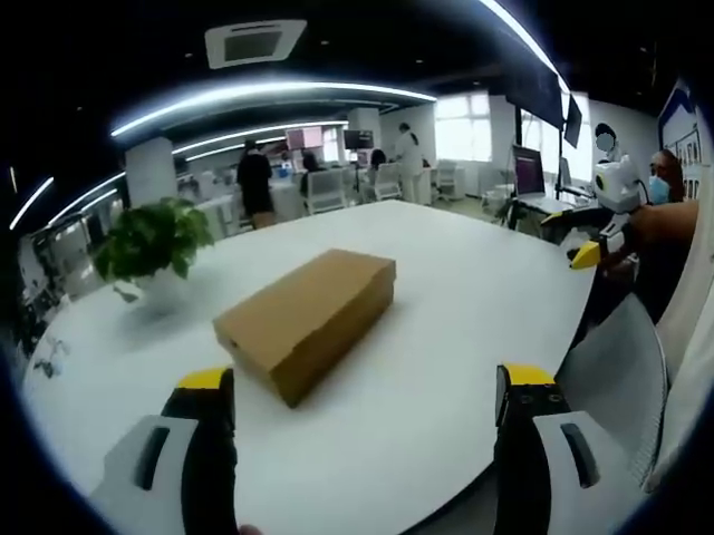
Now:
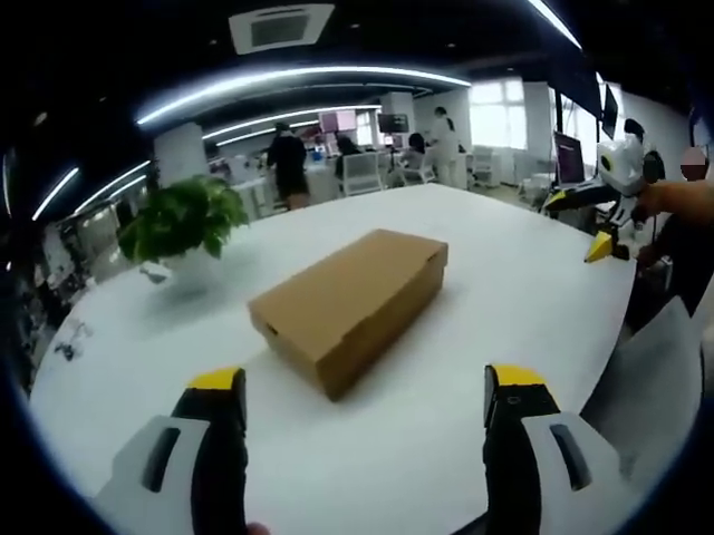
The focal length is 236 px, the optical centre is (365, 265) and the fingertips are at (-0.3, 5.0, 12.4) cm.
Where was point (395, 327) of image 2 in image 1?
[348, 338]
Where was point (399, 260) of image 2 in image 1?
[348, 278]
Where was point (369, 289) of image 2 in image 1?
[319, 305]
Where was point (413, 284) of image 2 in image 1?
[359, 300]
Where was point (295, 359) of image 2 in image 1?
[254, 370]
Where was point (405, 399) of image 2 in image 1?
[358, 405]
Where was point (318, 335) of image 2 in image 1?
[272, 347]
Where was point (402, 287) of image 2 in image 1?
[347, 302]
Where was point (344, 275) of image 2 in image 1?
[297, 293]
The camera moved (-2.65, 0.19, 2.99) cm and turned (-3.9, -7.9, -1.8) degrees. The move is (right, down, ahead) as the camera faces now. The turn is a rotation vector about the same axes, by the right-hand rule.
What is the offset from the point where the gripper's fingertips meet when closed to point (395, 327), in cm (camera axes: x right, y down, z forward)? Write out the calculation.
Same point in image 1: (348, 338)
Lens distortion: too large to triangulate
Depth: about 31.6 cm
Right of the camera: about 4.1 cm
Down from the camera: about 8.5 cm
From the fingertips = (right, down, depth) - fingertips = (4.1, 8.5, 31.6) - (-0.3, 5.0, 12.4) = (4.4, 3.5, 19.2) cm
If I closed now, would that point be between the fingertips? no
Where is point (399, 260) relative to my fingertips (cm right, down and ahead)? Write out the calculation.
Same point in image 1: (348, 278)
Lens distortion: small
With the camera's turn undone = (348, 278) rotated by (3.9, 7.9, 1.8) degrees = (380, 262)
Parallax in x = 380 - 399 = -19 px
Pixels from centre = 380 - 365 = 15 px
Depth = (focal length * move right - pixels from centre * move ahead) / parallax = (236 * (-2.65) - 15 * 2.99) / (-19) = (-625.4 - 44.85) / (-19) = -670.25 / (-19) = 35.3 cm
Right of the camera = (x - centre x) * depth / focal length = (399 - 365) * 35.3 / 236 = 5.1 cm
Down from the camera = (y - centre y) * depth / focal length = (260 - 265) * 35.3 / 236 = -0.7 cm
From the fingertips = (right, down, depth) - fingertips = (5.1, -0.7, 35.3) - (-0.3, 5.0, 12.4) = (5.4, -5.7, 22.9) cm
If I closed now, would that point be between the fingertips? no
